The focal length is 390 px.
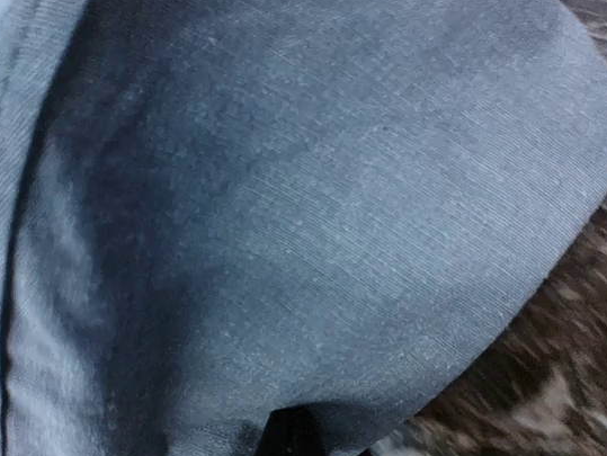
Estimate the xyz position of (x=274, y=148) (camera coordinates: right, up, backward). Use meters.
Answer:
(-0.006, 0.016, -0.077)

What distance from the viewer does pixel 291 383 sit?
0.274ft

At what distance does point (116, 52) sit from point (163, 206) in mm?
36

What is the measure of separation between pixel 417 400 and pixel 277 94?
74 millimetres

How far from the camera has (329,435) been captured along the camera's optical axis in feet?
0.275

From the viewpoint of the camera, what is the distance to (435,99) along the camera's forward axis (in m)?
0.074

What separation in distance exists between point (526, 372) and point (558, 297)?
1.7 centimetres

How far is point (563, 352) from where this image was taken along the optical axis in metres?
0.067

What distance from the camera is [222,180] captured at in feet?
0.259

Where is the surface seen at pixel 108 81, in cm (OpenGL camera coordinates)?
(-4.2, 3.2, -7.3)

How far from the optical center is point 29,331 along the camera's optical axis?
78mm

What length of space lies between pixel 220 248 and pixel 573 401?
85 millimetres

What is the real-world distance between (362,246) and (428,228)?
0.55 inches

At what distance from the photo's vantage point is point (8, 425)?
8.2cm

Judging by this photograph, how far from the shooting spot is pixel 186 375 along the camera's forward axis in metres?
0.085

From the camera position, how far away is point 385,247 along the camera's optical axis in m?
0.076

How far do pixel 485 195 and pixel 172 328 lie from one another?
0.243 feet

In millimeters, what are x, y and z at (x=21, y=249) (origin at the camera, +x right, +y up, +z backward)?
(-68, -5, -76)
